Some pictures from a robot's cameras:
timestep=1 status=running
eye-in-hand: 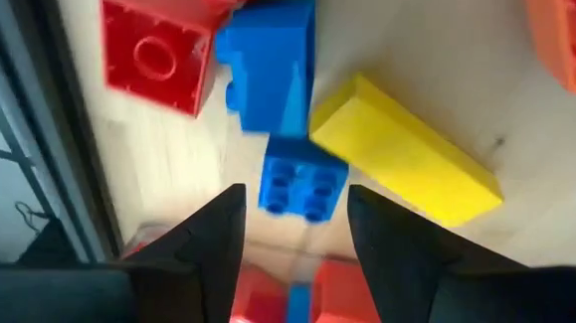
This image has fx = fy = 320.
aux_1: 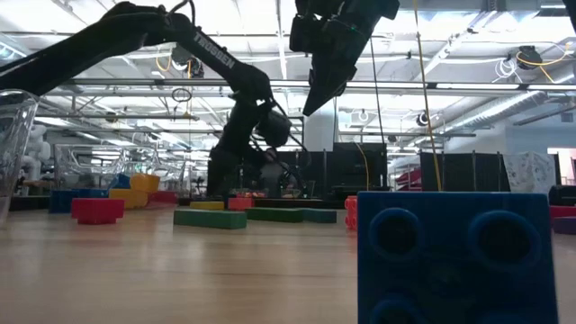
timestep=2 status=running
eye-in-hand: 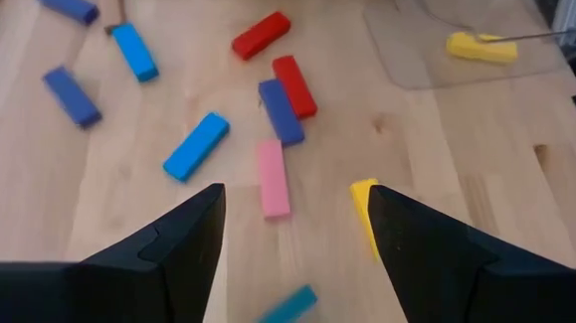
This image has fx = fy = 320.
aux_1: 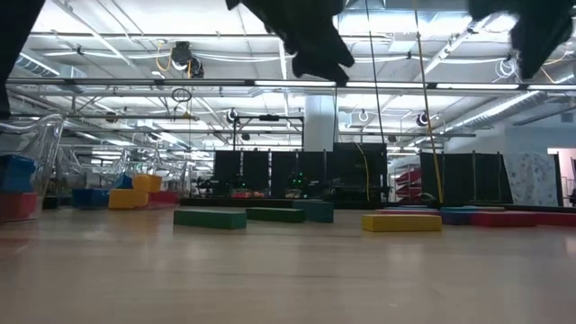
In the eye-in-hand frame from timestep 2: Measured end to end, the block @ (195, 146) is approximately 0.078 m.
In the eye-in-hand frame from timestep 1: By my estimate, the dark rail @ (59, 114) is 0.129 m from the camera.
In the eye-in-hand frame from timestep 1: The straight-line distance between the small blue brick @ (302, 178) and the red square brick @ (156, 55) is 0.063 m.
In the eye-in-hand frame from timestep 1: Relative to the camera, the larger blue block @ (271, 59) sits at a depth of 0.075 m.
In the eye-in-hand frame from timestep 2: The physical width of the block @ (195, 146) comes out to 0.027 m.
